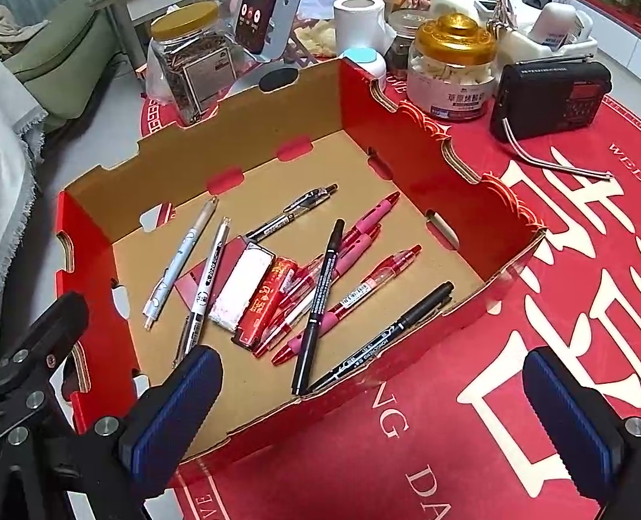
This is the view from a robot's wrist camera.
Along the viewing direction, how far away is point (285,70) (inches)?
17.4
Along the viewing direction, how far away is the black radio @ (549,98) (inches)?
11.8
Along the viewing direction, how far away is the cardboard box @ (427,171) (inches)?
10.5
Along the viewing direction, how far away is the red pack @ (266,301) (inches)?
10.5
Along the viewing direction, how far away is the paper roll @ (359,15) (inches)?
14.1
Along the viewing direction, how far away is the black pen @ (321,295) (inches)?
10.1
